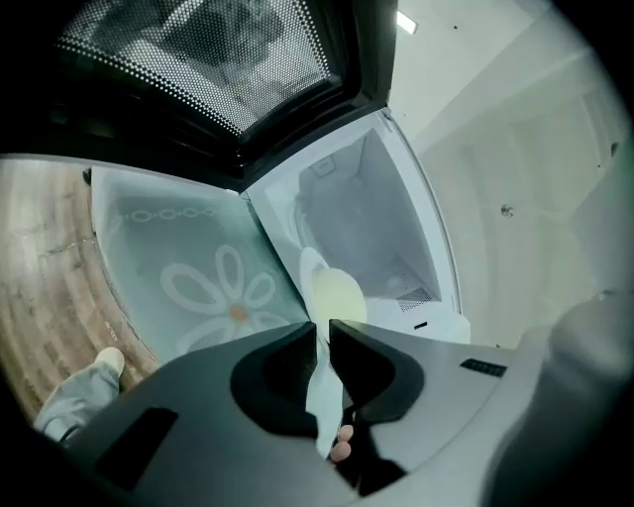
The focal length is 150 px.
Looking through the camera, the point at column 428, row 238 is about 17.5 centimetres away.
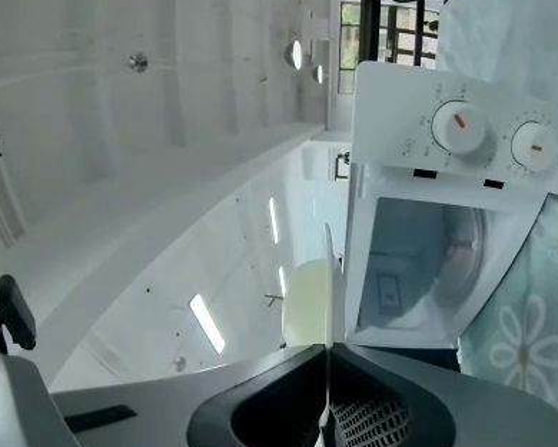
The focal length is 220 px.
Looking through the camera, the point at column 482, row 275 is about 21.0 centimetres away.
